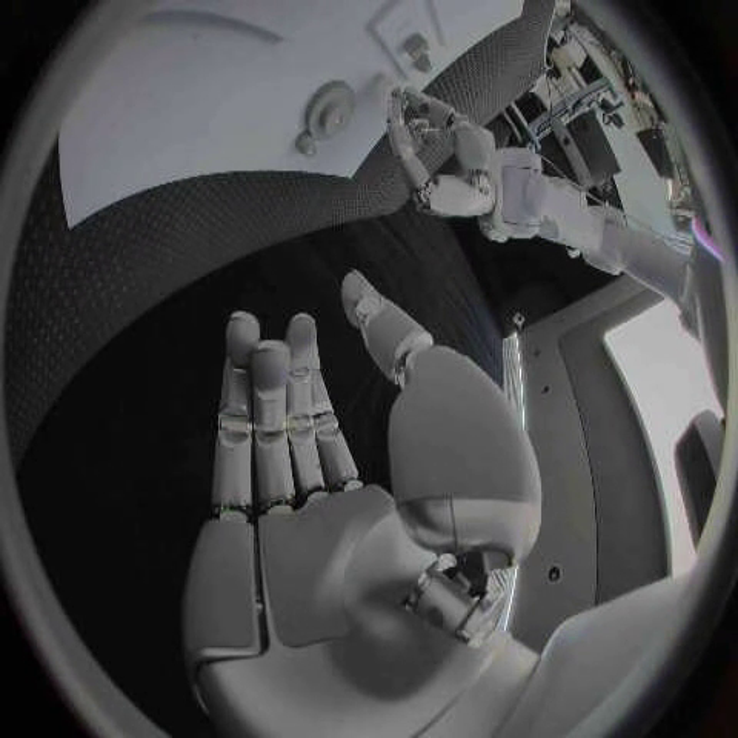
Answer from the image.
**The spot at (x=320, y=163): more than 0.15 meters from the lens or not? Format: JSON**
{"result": true}

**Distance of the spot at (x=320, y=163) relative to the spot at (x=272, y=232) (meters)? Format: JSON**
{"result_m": 0.123}

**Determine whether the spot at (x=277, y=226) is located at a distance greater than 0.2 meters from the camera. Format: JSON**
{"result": true}

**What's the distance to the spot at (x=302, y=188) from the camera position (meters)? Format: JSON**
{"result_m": 0.264}

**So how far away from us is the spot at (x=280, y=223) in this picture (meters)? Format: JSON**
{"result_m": 0.296}

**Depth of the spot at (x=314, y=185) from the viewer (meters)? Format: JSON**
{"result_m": 0.279}

